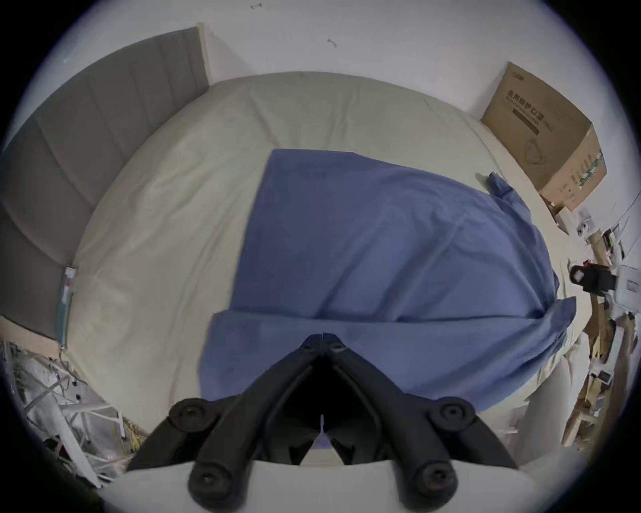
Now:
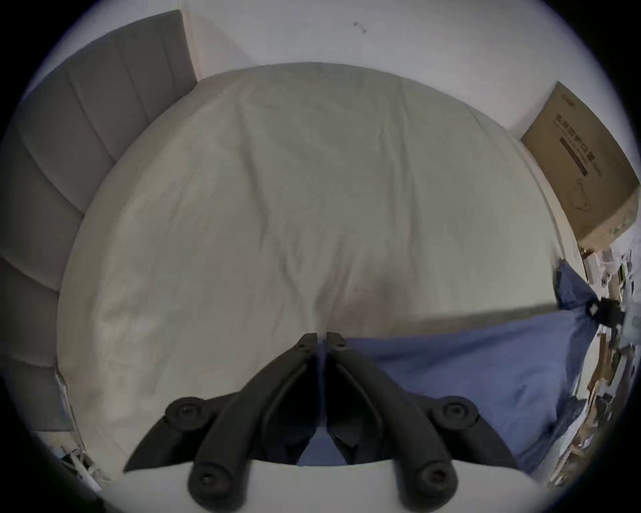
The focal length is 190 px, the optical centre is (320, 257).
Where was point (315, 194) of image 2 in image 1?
[294, 126]
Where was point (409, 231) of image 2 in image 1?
[342, 137]
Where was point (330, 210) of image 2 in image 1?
[301, 130]
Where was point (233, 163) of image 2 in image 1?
[251, 119]
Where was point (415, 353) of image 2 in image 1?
[346, 176]
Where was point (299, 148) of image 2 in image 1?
[287, 112]
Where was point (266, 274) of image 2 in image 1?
[269, 148]
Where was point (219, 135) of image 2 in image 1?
[240, 109]
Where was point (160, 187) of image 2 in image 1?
[205, 131]
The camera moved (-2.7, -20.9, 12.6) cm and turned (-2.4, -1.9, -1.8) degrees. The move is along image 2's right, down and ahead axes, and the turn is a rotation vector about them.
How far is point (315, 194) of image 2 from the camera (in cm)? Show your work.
In image 1: (294, 126)
Lens distortion: too large to triangulate
Depth ≈ 17.8 cm
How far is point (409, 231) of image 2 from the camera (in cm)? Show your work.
In image 1: (342, 137)
Lens distortion: too large to triangulate
Depth ≈ 16.9 cm
